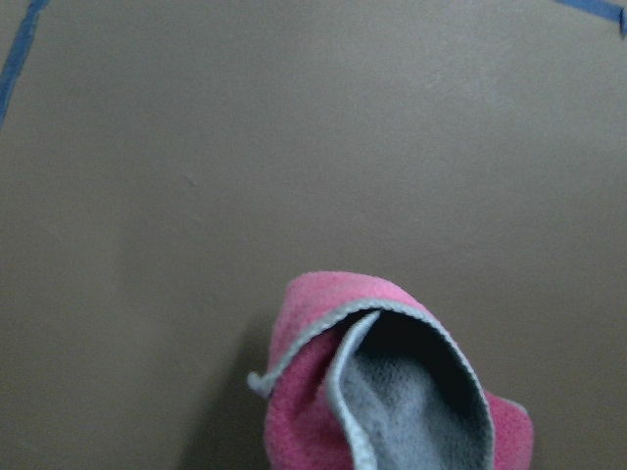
depth at the spot at pixel (108, 71) (millimeters):
237
the spot at pixel (170, 296) distance from viewpoint (millimeters):
233
viewer distance to the spot at pixel (566, 75) (millimeters):
250
